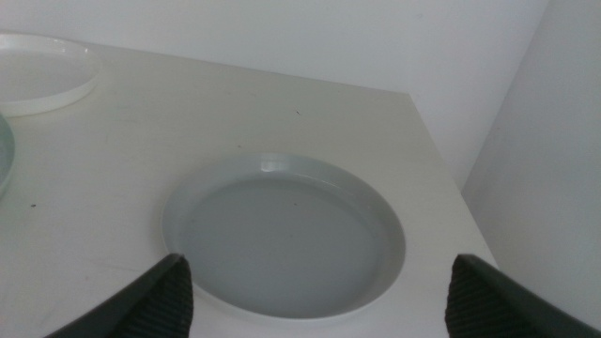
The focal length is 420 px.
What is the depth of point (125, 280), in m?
0.283
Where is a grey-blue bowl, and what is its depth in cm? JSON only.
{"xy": [281, 234], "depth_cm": 34.1}
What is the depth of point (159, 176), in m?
0.380
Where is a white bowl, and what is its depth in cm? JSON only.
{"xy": [38, 69], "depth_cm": 50.9}
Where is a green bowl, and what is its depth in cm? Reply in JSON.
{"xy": [4, 149], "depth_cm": 36.9}
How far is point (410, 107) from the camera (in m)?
0.601
